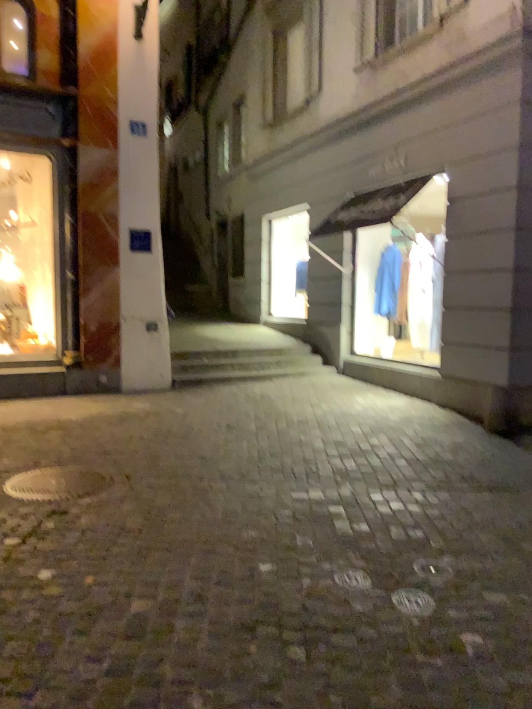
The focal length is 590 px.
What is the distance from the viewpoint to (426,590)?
2.57 meters

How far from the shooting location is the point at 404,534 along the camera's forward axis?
314cm

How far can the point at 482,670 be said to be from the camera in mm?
2045

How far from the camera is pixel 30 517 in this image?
10.8 ft

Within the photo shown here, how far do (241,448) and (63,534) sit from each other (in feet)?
6.22

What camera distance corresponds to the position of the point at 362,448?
4.83 meters

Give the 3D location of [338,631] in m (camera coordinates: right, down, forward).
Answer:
(0.28, 1.10, 2.26)

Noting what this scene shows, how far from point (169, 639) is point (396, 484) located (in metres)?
2.16

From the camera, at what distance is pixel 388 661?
6.84 ft

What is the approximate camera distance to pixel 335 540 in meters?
3.06

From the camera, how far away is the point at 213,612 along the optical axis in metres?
2.38

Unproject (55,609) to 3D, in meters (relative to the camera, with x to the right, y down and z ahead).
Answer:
(-0.85, 1.06, 2.38)

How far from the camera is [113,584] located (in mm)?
2570

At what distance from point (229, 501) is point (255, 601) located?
1.13 metres

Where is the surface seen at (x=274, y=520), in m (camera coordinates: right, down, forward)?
(0.05, 0.97, 3.29)

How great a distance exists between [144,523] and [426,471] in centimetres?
212
